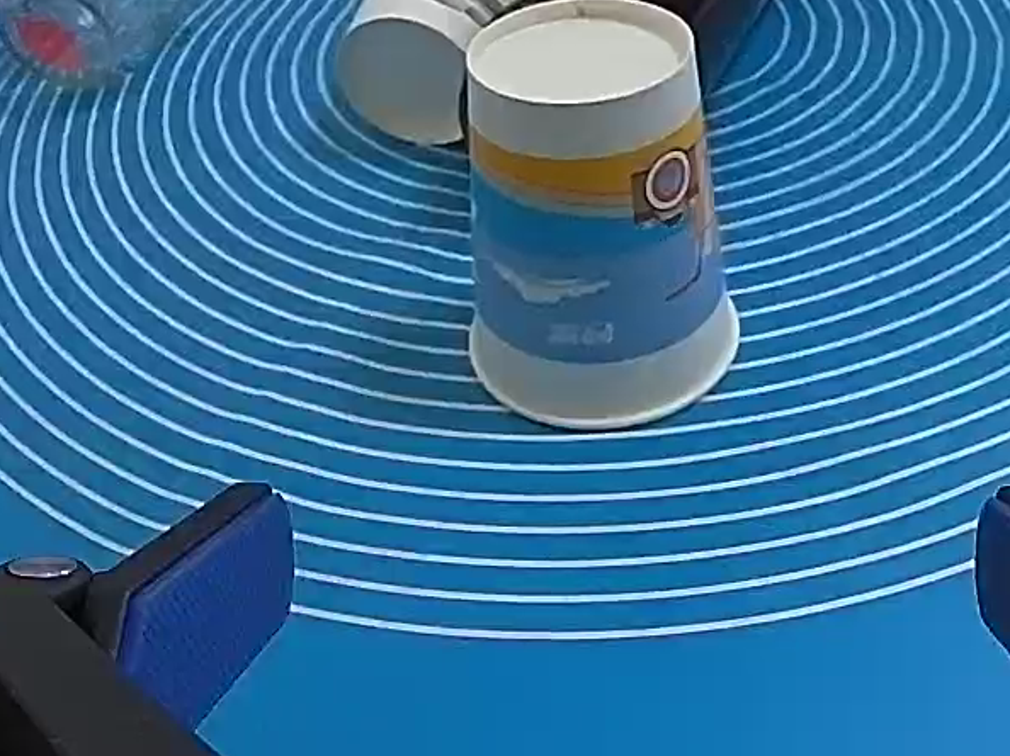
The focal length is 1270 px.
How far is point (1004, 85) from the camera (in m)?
0.422
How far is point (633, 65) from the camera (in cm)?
27.1
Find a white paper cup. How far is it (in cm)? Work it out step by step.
Position in the image: (597, 264)
Edges: (471, 214), (715, 211)
Size in pixels = √((715 - 471)² + (214 - 211)²) = 244 px
Actual size ≈ 5.4 cm
Depth = focal length · actual size / size in pixels = 1270 · 5.4 / 244 = 28.1 cm
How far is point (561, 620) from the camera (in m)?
0.251
